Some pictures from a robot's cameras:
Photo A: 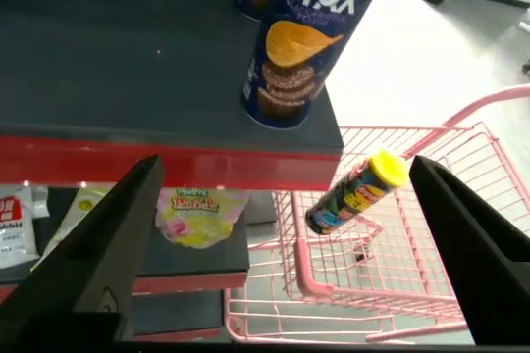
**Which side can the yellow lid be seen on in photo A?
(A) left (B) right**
(B) right

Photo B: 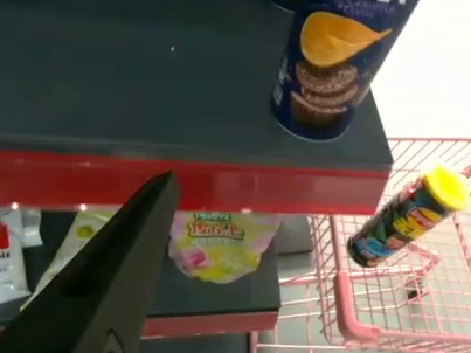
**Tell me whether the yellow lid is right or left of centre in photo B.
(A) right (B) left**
(A) right

